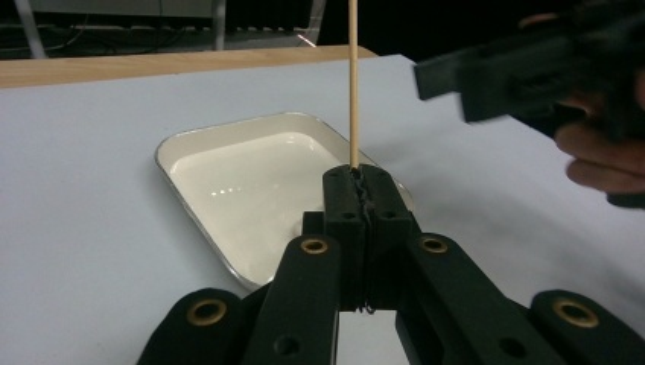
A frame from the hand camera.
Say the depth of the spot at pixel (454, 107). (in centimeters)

46 cm from the camera.

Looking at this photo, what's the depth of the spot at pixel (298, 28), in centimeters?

Around 234 cm.

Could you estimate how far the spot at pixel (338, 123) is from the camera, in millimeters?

It's about 350 mm away.

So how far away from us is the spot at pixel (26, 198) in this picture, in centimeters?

It's roughly 20 cm from the lens.

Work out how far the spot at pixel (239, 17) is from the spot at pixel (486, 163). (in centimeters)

Straight line: 207 cm.

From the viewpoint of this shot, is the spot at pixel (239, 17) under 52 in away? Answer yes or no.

No

